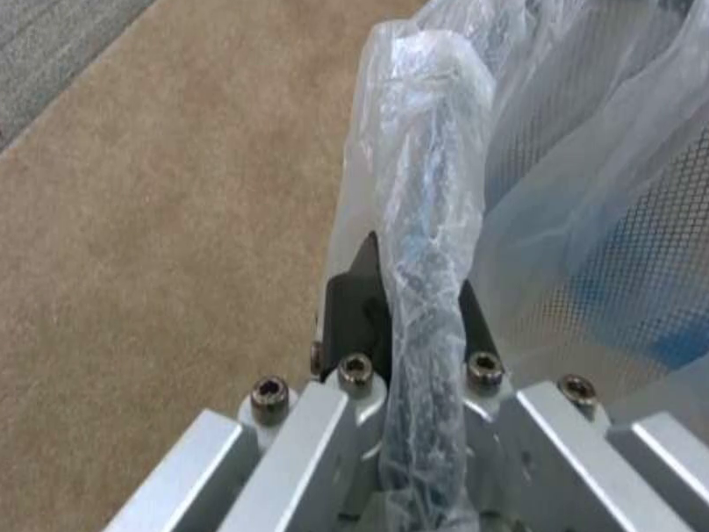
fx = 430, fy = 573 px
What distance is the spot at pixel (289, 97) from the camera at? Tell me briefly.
71.4cm, roughly.

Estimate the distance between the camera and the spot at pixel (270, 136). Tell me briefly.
About 65.5cm from the camera.

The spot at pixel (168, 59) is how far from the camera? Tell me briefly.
66.3cm.

